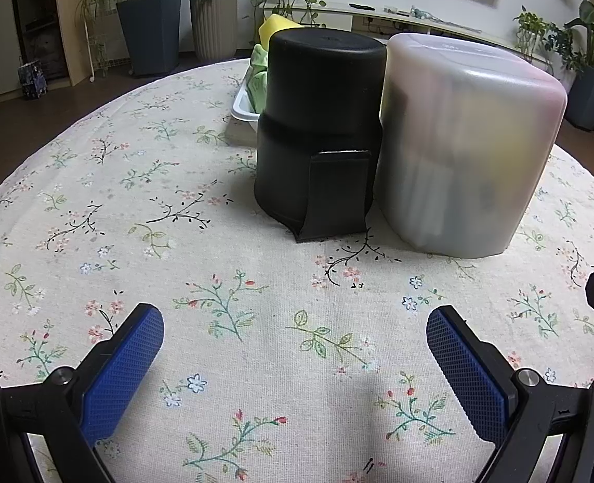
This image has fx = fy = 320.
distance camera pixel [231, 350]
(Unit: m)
0.150 meters
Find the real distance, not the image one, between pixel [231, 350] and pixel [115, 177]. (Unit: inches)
7.2 inches
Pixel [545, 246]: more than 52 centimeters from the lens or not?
no
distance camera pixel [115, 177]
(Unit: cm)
23.7 centimeters
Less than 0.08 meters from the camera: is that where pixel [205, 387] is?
no
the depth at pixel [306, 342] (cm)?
15.6 centimeters
